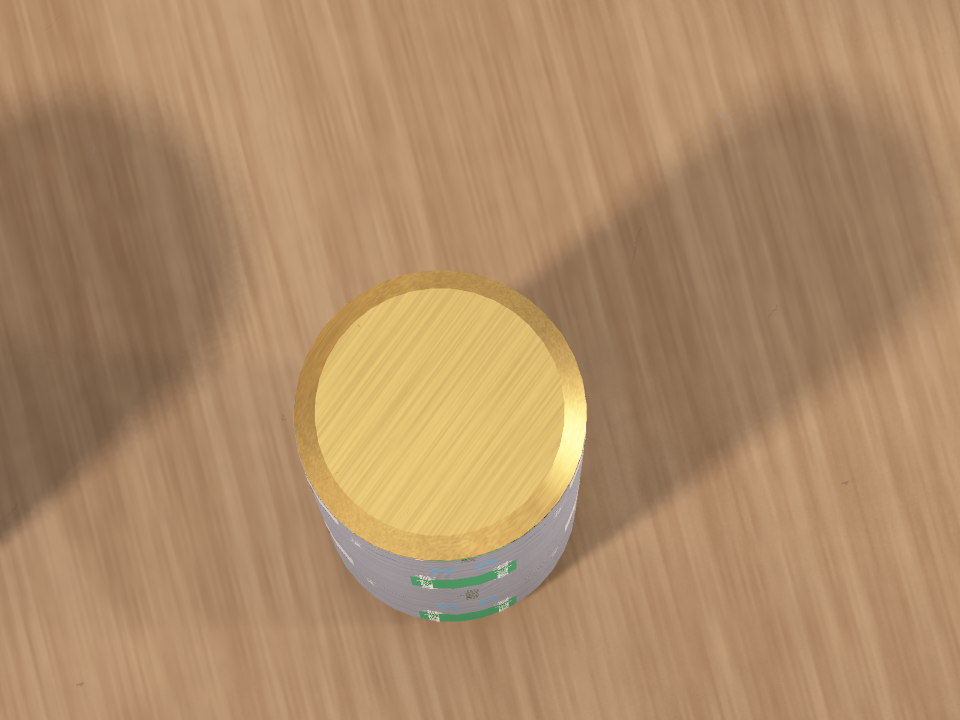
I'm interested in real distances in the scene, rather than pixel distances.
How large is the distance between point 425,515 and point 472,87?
17.2 cm

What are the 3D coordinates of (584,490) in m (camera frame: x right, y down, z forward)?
(0.022, 0.028, 0.857)

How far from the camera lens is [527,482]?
0.723 metres

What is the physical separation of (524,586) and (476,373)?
0.108 meters

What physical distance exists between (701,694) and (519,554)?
0.360ft

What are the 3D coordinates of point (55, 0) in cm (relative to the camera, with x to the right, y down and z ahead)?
(-9.2, -7.8, 87.4)

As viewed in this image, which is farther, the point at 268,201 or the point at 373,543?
the point at 268,201

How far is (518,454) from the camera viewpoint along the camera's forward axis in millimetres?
723

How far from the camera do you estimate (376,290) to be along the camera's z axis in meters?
0.731

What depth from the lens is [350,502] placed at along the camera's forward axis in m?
0.723

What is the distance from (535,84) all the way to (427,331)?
0.155 m

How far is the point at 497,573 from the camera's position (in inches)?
30.21

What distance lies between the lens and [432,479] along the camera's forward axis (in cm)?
72.3

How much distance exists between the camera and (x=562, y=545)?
0.830 metres

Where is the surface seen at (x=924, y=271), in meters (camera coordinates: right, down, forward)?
(0.095, -0.019, 0.864)

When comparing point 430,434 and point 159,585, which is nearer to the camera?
point 430,434

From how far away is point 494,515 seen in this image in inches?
28.42

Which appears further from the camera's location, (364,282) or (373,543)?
(364,282)

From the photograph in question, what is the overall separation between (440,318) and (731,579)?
0.494 feet

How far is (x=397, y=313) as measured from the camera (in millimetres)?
728

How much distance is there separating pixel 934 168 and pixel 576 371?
0.166m
